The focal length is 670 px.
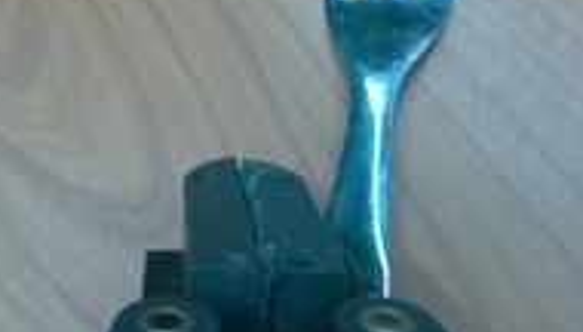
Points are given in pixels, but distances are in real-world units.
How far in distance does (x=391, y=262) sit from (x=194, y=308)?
0.06 meters

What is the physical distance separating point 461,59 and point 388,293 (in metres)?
0.05

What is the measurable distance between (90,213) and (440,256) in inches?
2.60

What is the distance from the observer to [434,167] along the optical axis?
0.12 meters

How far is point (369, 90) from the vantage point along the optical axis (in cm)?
13.0

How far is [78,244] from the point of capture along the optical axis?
0.417 ft

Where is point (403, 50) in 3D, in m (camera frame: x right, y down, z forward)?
(0.021, -0.022, 0.132)

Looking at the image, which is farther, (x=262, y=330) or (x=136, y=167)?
(x=136, y=167)

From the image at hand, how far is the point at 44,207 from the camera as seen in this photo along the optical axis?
0.429 feet

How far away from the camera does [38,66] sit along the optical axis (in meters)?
0.14

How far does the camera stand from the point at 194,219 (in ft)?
0.28

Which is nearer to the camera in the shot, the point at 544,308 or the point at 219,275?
the point at 219,275

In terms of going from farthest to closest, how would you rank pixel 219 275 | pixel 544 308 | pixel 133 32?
pixel 133 32
pixel 544 308
pixel 219 275

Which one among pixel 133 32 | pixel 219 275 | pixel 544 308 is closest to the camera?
pixel 219 275

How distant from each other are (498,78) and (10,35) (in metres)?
0.10

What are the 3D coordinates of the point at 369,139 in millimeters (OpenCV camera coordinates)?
(14, -5, 127)

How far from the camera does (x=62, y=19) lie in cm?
14.6

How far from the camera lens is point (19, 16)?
147mm

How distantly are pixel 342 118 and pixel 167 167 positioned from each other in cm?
3.5

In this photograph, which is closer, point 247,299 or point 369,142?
point 247,299

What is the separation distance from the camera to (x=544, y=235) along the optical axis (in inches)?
4.68

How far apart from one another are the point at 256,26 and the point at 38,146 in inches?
2.06

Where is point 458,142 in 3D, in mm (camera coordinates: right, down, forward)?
(29, -4, 126)
